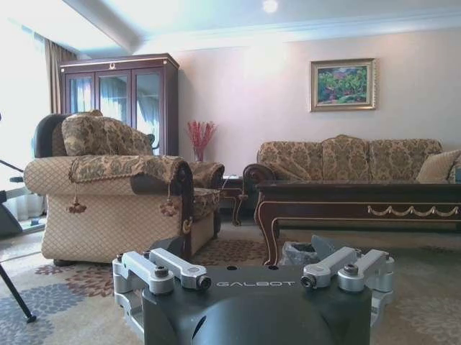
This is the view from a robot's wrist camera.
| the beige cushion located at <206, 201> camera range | 186.7 cm |
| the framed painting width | 78.3 cm |
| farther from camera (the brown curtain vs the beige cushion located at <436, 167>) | The brown curtain |
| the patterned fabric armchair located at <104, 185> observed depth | 150.8 cm |
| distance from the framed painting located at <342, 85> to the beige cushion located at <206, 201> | 267.2 cm |
